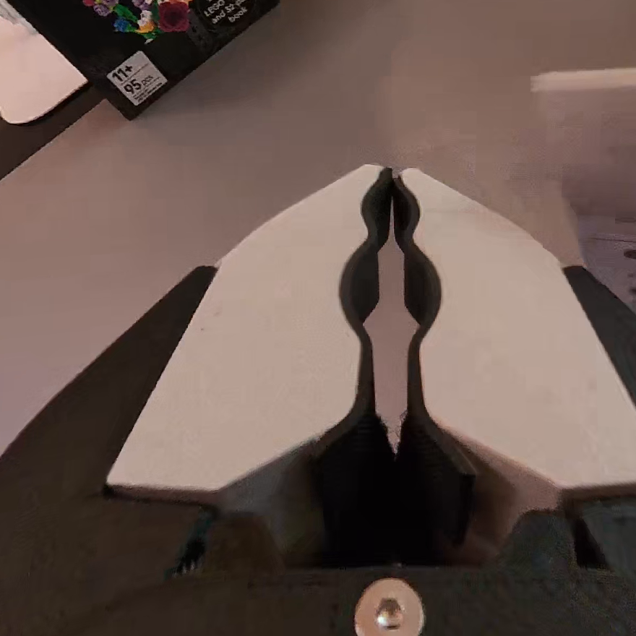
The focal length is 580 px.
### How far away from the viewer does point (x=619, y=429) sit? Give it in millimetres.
68 mm

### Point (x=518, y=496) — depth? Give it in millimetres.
67 mm

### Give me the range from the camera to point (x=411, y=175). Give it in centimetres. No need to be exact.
12 cm

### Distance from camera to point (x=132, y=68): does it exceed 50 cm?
no

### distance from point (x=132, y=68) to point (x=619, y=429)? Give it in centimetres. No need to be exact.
32 cm

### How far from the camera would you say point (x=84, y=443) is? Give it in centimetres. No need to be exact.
8 cm

